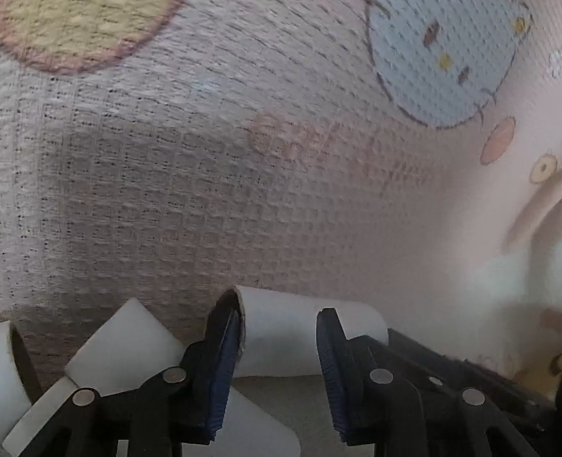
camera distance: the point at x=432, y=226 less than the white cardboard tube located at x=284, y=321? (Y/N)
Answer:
N
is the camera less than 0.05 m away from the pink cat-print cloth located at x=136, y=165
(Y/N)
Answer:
N
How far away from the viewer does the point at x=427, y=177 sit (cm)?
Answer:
23.5 cm
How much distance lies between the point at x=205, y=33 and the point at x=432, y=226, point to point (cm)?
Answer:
27.1 cm
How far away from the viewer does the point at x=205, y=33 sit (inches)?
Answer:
3.3 in
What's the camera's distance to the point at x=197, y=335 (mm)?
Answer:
158 mm
